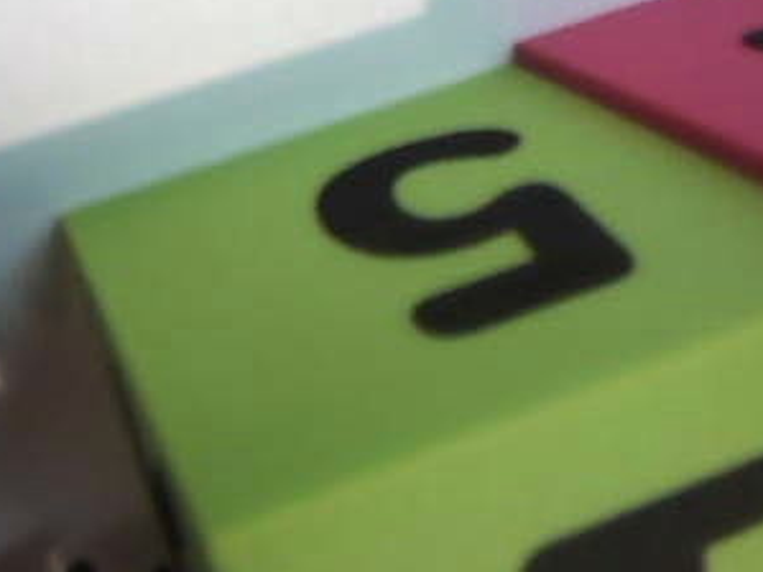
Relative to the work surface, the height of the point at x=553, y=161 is 24 mm.
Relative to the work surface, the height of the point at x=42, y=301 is 0 mm.
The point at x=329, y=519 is 51 mm above the work surface.
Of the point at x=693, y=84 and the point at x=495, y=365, the point at x=495, y=365 is higher.
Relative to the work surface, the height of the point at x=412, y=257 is 31 mm.
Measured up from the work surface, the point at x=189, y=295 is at 25 mm.
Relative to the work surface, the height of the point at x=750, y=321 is 51 mm.
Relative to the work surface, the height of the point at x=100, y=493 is 0 mm.
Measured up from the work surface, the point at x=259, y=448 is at 45 mm.
